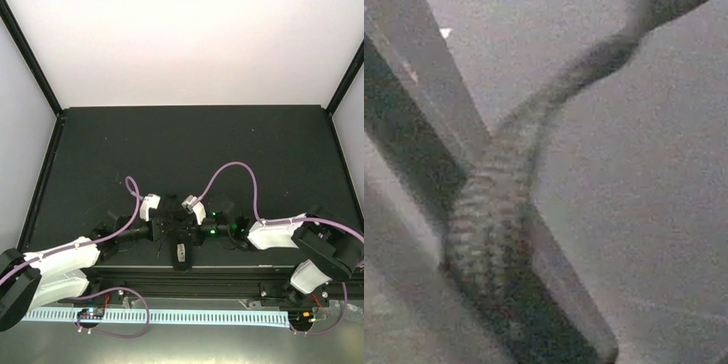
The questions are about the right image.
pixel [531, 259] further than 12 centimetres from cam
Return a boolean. false
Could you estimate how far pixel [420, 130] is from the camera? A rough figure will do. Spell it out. nine centimetres
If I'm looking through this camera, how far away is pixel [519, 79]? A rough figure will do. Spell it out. twenty-seven centimetres
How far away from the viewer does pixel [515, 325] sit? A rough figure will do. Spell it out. eight centimetres
